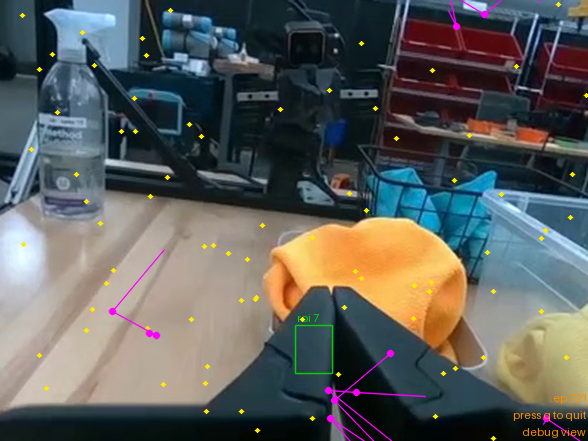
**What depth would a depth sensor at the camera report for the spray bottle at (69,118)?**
56.8 centimeters

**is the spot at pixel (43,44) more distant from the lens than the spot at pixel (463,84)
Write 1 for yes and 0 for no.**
0

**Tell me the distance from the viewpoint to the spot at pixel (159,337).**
39.8 centimeters

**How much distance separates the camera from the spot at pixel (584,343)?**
31.2 centimeters

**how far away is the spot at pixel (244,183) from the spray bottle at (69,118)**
31.9 centimeters

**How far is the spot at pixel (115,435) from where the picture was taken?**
3.4 centimeters

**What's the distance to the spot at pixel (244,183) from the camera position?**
82.1 centimeters

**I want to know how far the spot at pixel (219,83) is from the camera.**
273.1 centimeters

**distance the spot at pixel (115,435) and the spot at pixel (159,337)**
38.7 centimeters

